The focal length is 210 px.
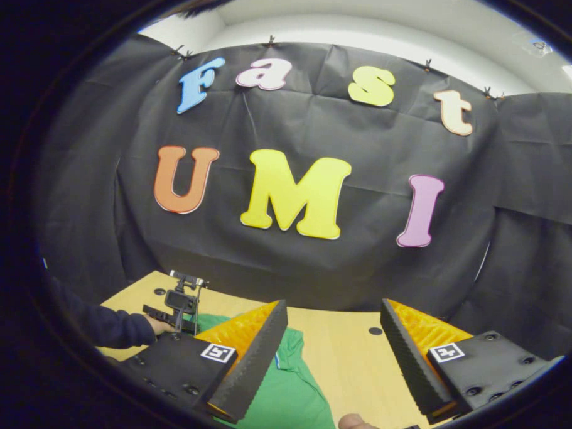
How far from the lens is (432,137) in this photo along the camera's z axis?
0.61 meters

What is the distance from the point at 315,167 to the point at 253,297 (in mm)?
613

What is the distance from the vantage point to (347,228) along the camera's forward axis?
0.66m

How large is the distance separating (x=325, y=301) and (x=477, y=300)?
73.0cm

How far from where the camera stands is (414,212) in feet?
2.02

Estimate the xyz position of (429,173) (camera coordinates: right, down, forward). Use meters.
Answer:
(0.534, -0.186, 0.608)

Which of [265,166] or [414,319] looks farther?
[265,166]

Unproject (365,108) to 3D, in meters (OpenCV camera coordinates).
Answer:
(0.282, -0.477, 0.644)

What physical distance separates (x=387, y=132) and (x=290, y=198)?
46.8cm

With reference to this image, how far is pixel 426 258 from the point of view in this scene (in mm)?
632

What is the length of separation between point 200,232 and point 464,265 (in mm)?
1108

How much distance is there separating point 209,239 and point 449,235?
0.95 meters

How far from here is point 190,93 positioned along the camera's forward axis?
0.67m

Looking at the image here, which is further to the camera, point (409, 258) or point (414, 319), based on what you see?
point (409, 258)

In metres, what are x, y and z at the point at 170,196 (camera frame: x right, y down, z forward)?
(-0.475, -0.078, 0.718)

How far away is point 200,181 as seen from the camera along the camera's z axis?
71.3 cm

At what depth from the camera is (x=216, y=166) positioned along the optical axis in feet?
2.32

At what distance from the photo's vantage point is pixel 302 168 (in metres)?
0.68

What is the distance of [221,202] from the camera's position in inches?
28.11

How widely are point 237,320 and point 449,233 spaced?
0.84 m
